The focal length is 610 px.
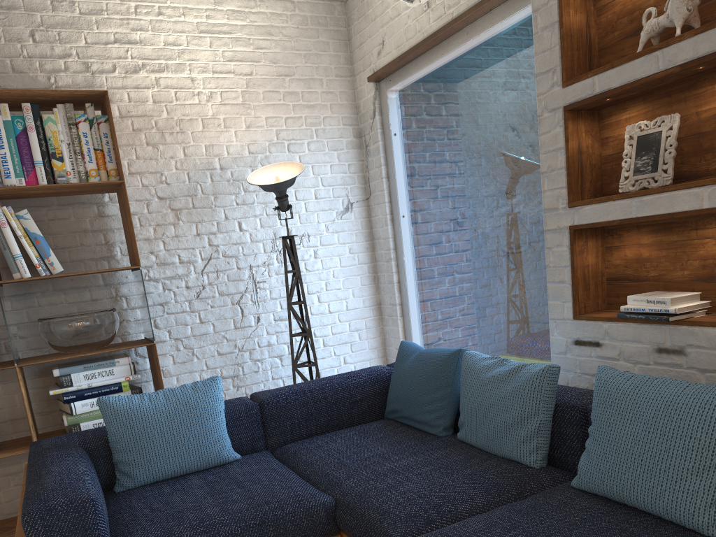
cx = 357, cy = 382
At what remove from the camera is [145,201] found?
3.50m

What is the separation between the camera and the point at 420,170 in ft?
12.1

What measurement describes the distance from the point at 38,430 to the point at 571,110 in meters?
3.10

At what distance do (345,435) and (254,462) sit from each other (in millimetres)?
462

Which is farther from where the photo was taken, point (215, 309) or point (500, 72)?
point (215, 309)

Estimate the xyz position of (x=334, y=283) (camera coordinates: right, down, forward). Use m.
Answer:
(-0.16, -0.66, 4.09)

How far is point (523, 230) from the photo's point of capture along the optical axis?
3.01 m

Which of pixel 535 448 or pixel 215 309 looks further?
pixel 215 309

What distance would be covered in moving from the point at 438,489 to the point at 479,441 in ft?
1.37

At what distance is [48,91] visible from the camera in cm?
287

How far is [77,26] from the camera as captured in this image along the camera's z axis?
10.6ft

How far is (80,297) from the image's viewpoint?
3411 mm

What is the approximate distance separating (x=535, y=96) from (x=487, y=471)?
175 centimetres

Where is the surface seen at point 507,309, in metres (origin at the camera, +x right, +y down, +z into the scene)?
(0.79, -0.38, 3.23)

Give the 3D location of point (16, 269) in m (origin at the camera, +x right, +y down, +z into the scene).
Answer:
(-1.67, -0.55, 2.98)

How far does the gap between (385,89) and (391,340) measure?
5.18 feet

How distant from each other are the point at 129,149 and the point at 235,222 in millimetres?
698

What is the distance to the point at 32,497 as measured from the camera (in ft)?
6.29

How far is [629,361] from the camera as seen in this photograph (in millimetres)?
2264

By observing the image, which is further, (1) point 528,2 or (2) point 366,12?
(2) point 366,12

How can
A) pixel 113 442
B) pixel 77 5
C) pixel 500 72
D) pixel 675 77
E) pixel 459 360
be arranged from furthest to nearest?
1. pixel 77 5
2. pixel 500 72
3. pixel 459 360
4. pixel 113 442
5. pixel 675 77

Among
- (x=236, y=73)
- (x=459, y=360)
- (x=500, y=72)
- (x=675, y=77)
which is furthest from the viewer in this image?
(x=236, y=73)

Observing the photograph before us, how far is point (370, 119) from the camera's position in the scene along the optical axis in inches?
153
